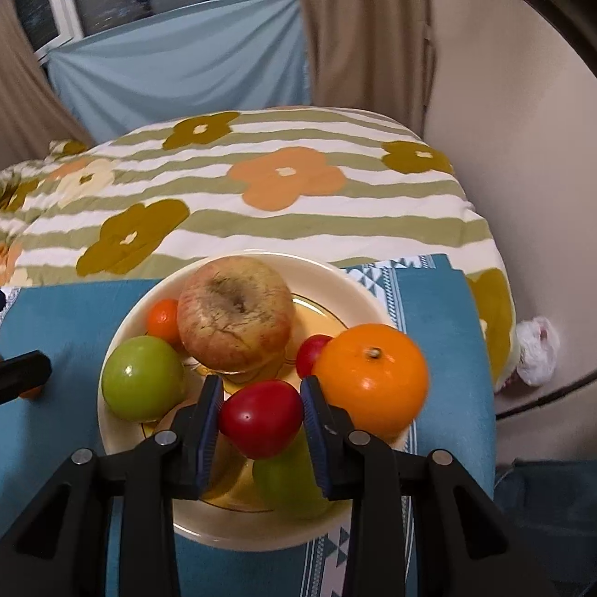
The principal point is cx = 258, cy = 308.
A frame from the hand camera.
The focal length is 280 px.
Find the russet apple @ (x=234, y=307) in the camera frame (x right, y up, z backward) and report its coordinates in cm.
Answer:
(-1.3, 0.3, -15.0)
